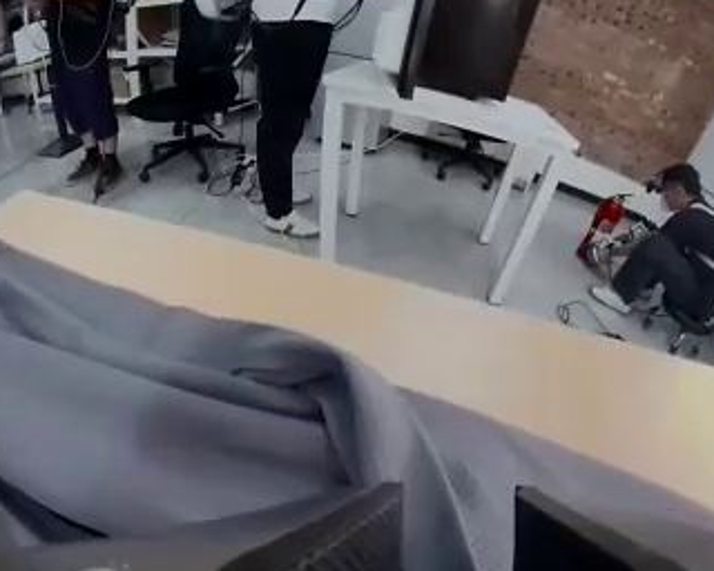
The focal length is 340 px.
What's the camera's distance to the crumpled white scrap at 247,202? Not in the image
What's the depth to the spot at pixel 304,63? Approximately 118.6 centimetres
